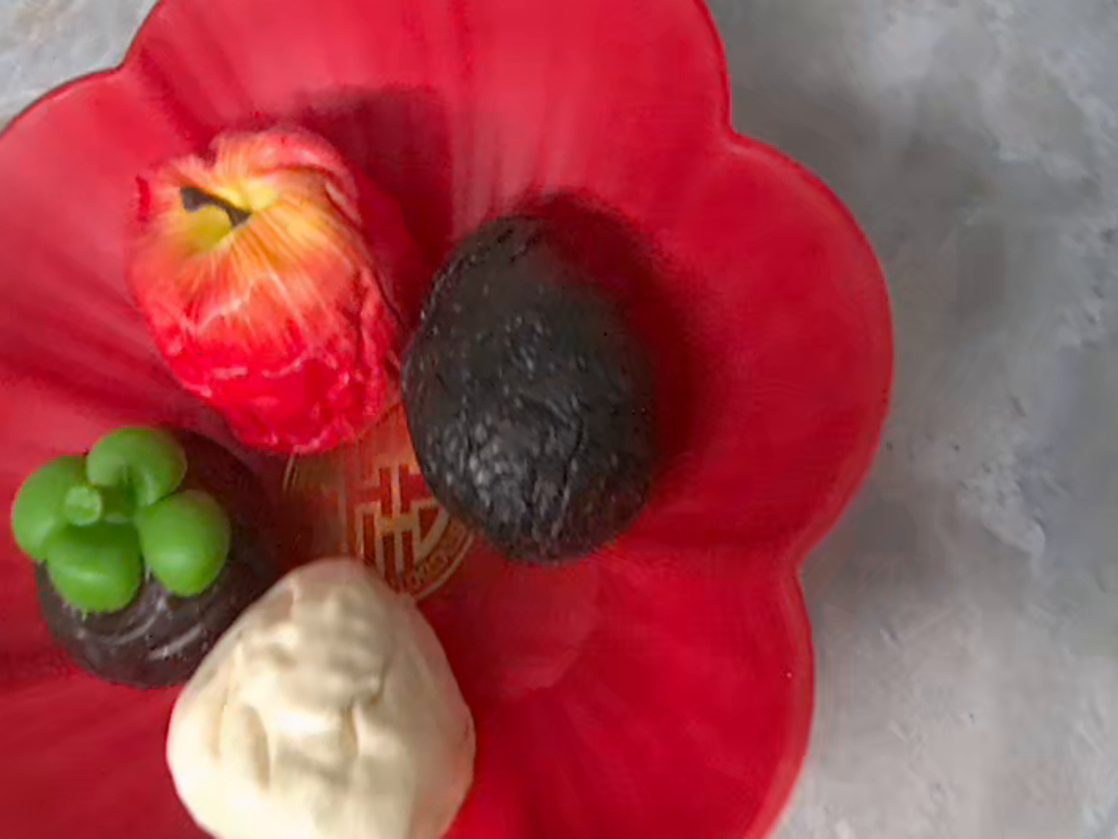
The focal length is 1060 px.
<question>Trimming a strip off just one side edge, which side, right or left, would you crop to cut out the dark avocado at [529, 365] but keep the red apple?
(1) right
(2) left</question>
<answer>(1) right</answer>
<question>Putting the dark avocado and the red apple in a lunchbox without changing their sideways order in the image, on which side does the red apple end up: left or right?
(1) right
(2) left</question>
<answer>(2) left</answer>
